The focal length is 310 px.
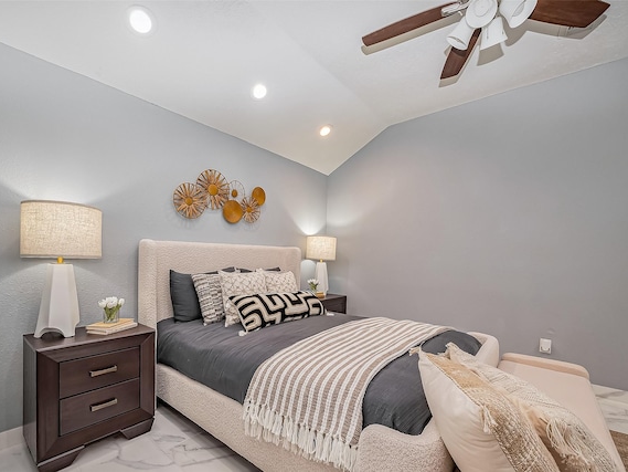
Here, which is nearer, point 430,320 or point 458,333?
point 458,333

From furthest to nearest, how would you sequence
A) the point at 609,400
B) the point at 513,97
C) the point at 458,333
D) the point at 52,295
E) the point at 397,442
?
the point at 513,97 > the point at 609,400 > the point at 458,333 > the point at 52,295 > the point at 397,442

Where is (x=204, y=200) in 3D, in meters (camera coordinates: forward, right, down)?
(2.91, -1.04, -0.34)

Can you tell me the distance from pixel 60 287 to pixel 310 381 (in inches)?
61.0

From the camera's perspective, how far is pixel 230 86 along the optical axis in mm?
2616

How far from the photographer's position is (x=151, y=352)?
2.02 metres

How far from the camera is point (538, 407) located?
38.5 inches

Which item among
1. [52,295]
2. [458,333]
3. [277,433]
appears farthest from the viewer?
[458,333]

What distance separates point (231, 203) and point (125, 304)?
4.34 feet

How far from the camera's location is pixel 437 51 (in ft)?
8.67

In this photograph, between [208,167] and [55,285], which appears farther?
[208,167]

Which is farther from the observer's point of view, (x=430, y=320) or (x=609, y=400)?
(x=430, y=320)

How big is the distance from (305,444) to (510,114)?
3413 mm

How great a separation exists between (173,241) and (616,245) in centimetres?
374

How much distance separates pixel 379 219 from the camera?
13.1 feet

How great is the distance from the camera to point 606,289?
2724 millimetres

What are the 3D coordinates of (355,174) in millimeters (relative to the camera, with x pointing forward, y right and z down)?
(4232, 557, -836)

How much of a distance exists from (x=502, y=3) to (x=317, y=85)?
5.28ft

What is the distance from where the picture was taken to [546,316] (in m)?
2.95

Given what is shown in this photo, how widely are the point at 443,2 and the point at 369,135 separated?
188cm

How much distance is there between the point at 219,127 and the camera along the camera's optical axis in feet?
9.91

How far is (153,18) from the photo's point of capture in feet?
6.38

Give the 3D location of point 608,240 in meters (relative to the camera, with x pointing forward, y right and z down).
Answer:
(2.73, 2.48, 0.04)
